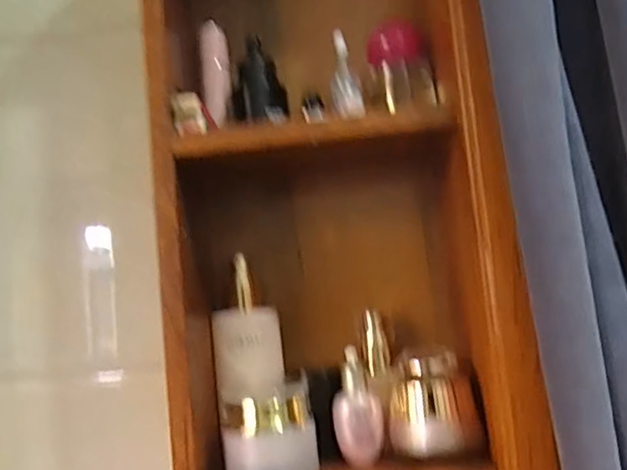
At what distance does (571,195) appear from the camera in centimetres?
32.8

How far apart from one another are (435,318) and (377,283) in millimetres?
54

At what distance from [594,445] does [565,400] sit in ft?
0.08

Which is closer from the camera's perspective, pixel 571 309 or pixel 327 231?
pixel 571 309

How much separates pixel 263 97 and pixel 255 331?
0.18 metres

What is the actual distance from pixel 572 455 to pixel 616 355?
58 millimetres

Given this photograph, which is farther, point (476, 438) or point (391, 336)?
point (391, 336)

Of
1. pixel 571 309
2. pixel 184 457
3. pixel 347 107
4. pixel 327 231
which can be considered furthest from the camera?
pixel 327 231

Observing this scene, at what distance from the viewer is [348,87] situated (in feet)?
1.40

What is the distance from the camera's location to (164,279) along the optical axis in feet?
1.27

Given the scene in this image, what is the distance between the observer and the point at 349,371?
16.41 inches

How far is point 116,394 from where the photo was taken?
0.59 meters

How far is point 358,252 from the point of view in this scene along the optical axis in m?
0.49

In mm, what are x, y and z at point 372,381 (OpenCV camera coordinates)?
(42, 104, 422)

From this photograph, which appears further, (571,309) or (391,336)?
(391,336)

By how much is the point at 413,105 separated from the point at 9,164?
47.4cm

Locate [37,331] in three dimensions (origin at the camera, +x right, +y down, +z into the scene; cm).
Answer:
(-29.7, 10.4, 63.2)

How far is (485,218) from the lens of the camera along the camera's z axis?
366mm

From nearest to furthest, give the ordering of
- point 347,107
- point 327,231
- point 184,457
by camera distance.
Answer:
1. point 184,457
2. point 347,107
3. point 327,231

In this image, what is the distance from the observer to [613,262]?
0.33m

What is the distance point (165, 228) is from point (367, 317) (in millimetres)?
168

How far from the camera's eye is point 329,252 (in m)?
0.49

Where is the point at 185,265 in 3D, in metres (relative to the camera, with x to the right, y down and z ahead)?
(-0.085, 0.020, 0.390)
